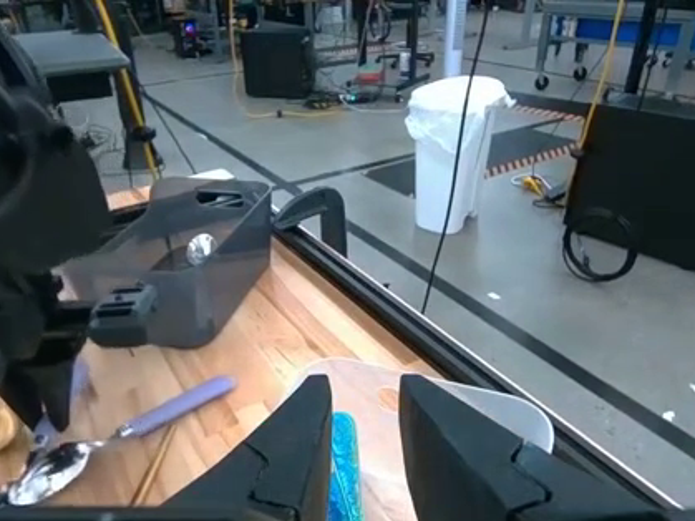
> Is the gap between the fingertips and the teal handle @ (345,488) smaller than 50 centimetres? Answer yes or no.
yes
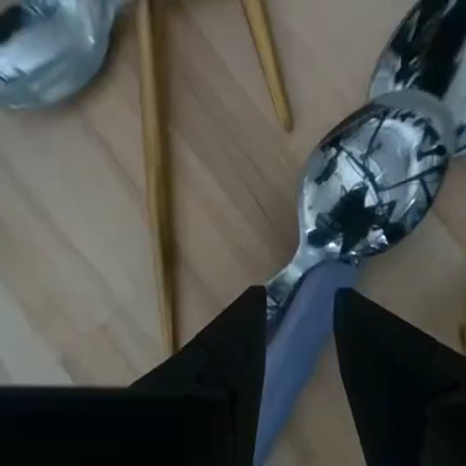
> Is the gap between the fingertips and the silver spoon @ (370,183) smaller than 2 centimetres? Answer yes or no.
no
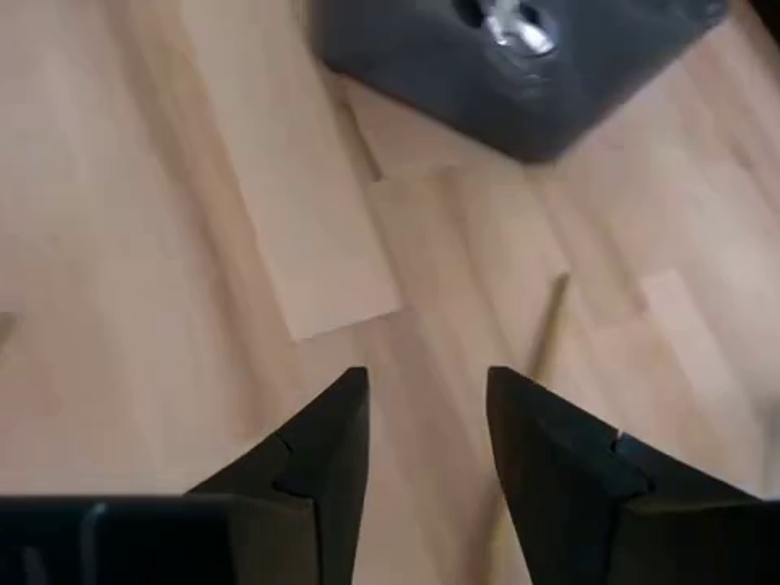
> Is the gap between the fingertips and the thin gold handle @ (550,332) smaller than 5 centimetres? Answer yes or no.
no
